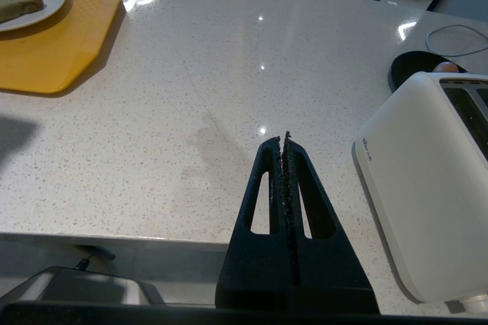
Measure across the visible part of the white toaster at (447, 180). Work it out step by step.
Physical span ≈ 24.0 cm
Edge pixels: (447, 73), (447, 300)
Span in pixels = 300 − 73 = 227 px
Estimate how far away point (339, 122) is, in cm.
47.2
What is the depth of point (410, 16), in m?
0.69
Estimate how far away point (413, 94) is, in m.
0.32
